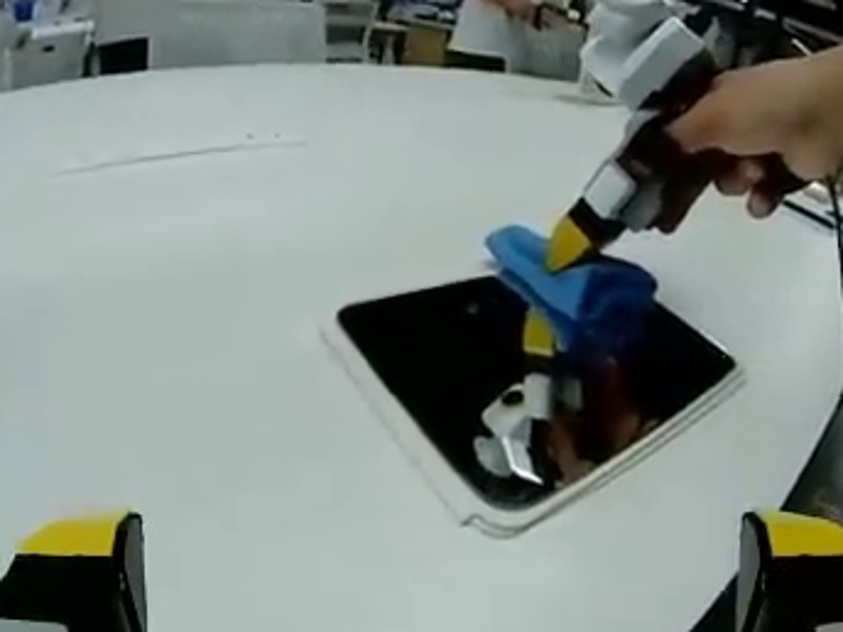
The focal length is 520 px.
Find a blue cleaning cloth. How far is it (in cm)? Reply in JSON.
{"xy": [599, 302], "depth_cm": 31.9}
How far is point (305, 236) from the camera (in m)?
0.399
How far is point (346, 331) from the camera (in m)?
0.296
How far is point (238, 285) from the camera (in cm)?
32.6
